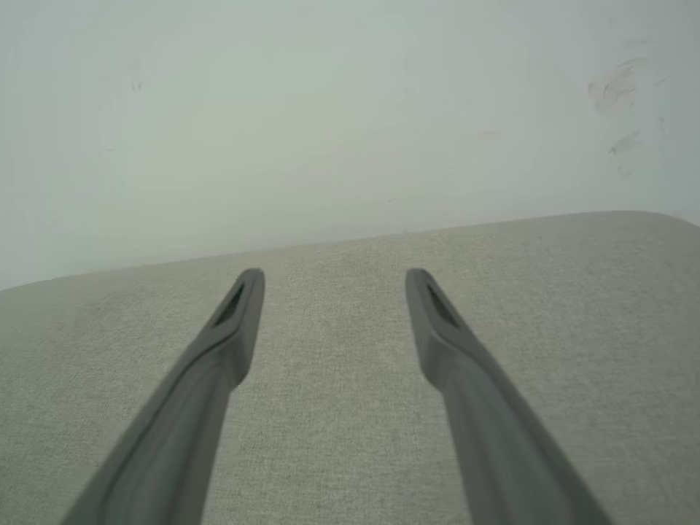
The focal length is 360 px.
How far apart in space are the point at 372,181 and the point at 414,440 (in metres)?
0.47

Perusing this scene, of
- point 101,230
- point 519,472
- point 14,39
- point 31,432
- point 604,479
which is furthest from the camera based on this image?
point 101,230

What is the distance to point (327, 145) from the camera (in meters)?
0.59

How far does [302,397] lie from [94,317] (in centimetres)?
31.4

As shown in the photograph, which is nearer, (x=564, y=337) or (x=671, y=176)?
(x=564, y=337)

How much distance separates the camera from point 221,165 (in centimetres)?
62.2

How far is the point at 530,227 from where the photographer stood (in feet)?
1.44

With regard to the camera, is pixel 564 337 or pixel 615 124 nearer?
pixel 564 337

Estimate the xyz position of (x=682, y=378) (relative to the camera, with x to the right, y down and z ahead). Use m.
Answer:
(0.221, 0.077, 0.240)

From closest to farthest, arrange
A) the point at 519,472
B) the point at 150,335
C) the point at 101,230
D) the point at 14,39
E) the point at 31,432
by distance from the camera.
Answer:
the point at 519,472 → the point at 31,432 → the point at 150,335 → the point at 14,39 → the point at 101,230

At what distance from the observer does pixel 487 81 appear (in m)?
0.53

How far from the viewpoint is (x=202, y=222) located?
684 millimetres

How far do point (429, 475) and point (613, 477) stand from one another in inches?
3.95

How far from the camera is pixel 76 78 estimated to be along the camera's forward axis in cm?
55.8

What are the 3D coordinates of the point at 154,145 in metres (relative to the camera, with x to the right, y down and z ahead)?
(-0.350, -0.210, 0.610)

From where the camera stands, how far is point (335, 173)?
2.028 ft

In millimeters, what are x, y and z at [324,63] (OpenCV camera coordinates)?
(-39, -303, 531)

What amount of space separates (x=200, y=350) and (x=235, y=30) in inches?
23.14

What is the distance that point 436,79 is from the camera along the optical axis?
53.6 cm

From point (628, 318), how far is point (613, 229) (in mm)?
162

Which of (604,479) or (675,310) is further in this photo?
(675,310)

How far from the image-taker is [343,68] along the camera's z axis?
1.752 ft

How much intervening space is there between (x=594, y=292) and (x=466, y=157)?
1.116 feet
